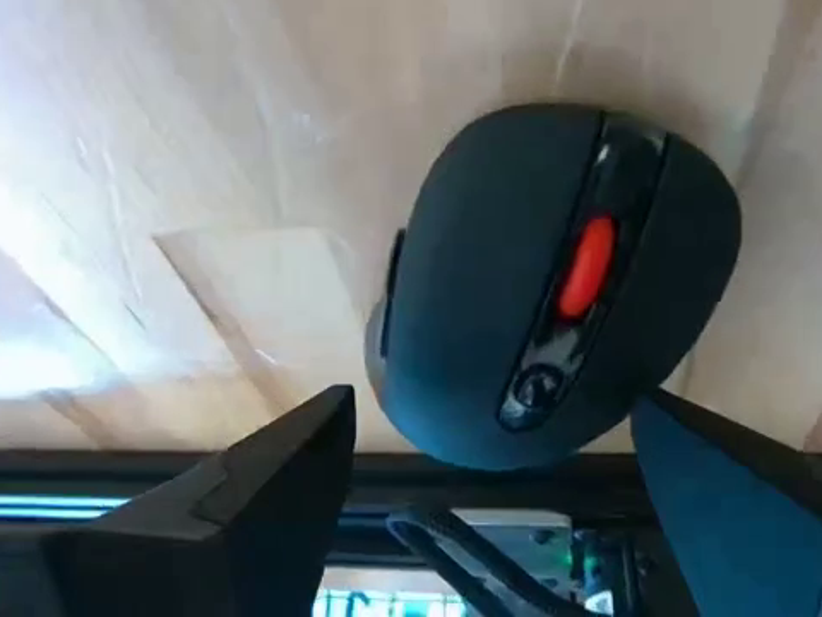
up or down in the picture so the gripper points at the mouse Up.
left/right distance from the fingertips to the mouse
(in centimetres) Right by 0.7 cm.
